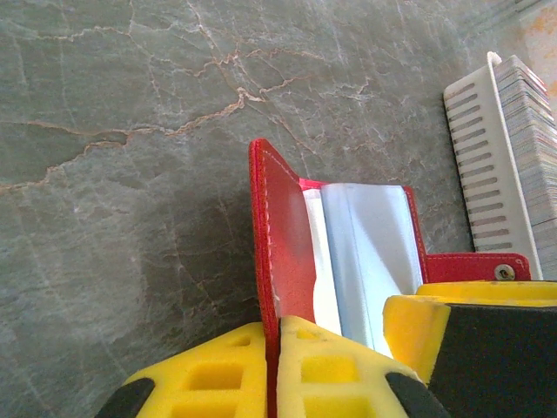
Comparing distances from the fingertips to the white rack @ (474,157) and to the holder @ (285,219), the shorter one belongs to the holder.
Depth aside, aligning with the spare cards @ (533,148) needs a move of 17 cm right and 1 cm up.
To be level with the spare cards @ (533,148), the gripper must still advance 16 cm.
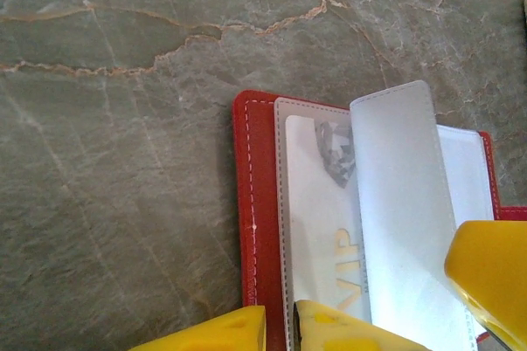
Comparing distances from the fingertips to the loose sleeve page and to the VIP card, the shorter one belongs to the VIP card.
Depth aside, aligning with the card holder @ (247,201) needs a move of 1 cm left and 3 cm up.
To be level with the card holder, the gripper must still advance 2 cm.
